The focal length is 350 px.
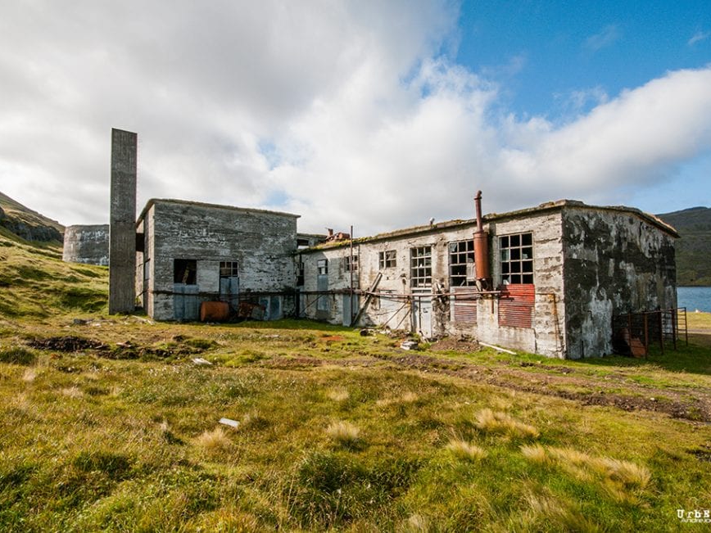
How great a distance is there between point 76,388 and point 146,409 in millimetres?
1811

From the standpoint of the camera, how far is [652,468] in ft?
16.2

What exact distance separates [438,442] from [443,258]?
41.3ft

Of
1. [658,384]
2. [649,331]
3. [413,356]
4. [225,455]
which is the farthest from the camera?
[649,331]

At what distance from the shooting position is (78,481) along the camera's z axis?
362 centimetres

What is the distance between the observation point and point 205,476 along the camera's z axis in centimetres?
409

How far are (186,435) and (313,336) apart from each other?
41.4 ft

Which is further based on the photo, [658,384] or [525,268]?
[525,268]

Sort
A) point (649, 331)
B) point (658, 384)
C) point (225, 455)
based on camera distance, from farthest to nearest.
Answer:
point (649, 331) → point (658, 384) → point (225, 455)

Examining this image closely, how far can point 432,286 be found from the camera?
18.0 m

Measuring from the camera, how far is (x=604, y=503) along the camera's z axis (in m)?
4.11

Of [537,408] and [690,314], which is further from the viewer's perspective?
[690,314]

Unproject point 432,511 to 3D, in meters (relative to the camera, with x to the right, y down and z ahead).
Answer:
(0.85, 2.73, 3.97)

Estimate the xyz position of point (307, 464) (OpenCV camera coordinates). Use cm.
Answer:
(-62, 253, 451)

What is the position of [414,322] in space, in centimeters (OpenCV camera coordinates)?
(305, 298, 1870)

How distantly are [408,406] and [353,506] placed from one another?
11.5 ft

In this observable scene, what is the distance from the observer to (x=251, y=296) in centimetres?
2557

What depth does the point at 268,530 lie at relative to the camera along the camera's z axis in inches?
127

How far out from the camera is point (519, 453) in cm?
535

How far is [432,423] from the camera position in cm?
648

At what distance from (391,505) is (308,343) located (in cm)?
1242

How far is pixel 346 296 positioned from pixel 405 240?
235 inches
